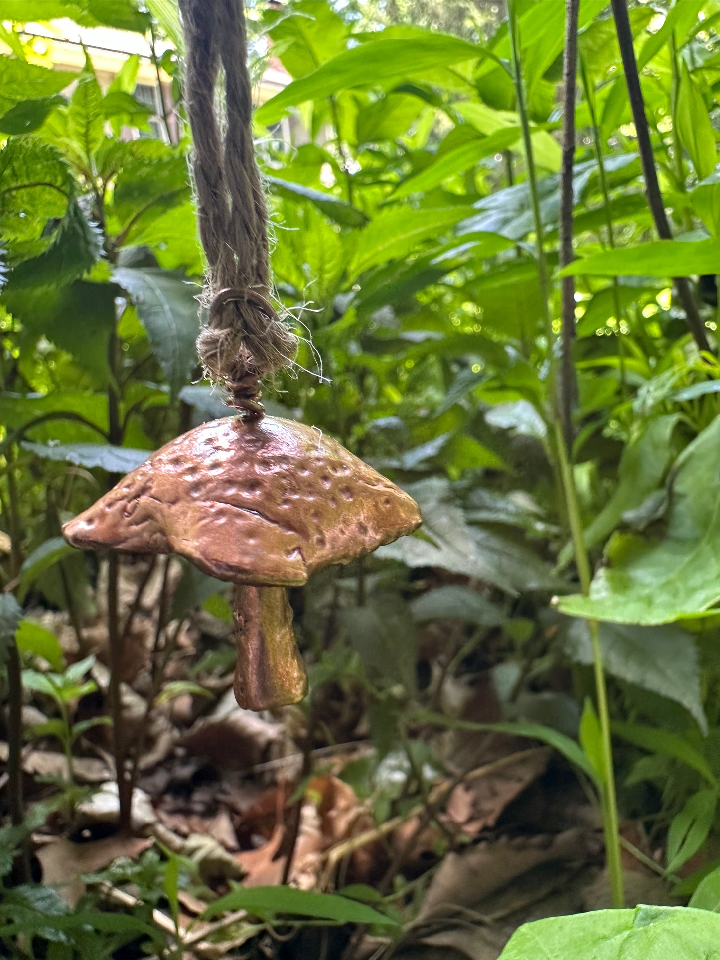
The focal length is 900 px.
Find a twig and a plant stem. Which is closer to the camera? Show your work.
Twig: at (417, 810), depth ≈ 43.3 cm
Plant stem: at (601, 684), depth ≈ 31.7 cm
Comparison: 31.7 < 43.3
Closer: plant stem
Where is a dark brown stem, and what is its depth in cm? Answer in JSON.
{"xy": [117, 694], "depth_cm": 35.7}
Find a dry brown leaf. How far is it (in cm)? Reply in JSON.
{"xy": [497, 868], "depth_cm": 38.4}
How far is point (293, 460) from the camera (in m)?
0.209
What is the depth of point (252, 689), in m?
0.215
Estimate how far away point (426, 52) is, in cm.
30.4
